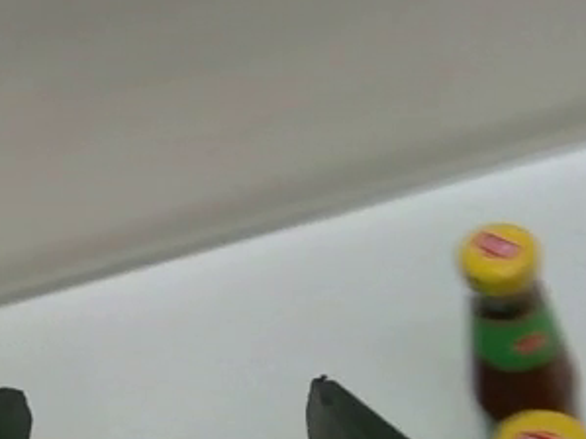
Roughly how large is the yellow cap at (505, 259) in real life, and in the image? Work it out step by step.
Actual size ~ 3.1 cm
Edge pixels: (459, 259), (537, 259)
Apparent size = 537 - 459 = 78 px
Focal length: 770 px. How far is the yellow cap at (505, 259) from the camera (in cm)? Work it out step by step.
Distance = focal length * actual size / apparent size = 770 * 3.1 / 78 = 30.6 cm
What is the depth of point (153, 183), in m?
0.692
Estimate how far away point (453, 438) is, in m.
0.488
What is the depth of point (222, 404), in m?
0.583
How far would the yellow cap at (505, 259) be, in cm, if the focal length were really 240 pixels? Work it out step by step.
Distance = focal length * actual size / apparent size = 240 * 3.1 / 78 = 9.5 cm
